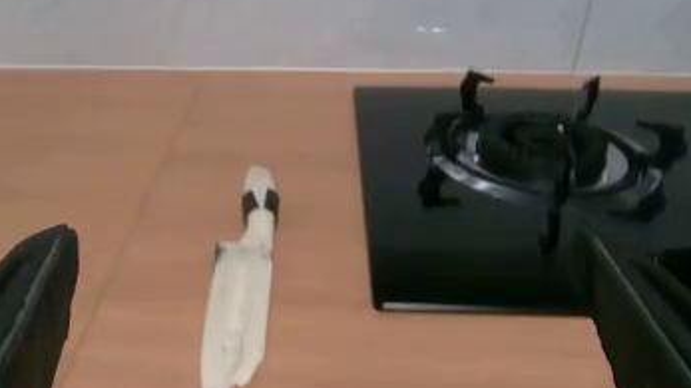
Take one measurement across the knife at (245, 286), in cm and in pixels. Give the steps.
True size ≈ 4.0 cm
Opposite edges: (212, 282), (271, 290)
Apparent size = √((271 − 212)² + (290 − 282)²) = 60 px
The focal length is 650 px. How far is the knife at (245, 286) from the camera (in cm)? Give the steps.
Distance from the camera = focal length × true size / apparent size = 650 × 4.0 / 60 = 43.3 cm
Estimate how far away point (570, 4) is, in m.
0.857
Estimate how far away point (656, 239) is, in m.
0.510
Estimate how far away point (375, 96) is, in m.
0.727
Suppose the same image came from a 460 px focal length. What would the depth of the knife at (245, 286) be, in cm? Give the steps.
Distance from the camera = focal length × true size / apparent size = 460 × 4.0 / 60 = 30.7 cm
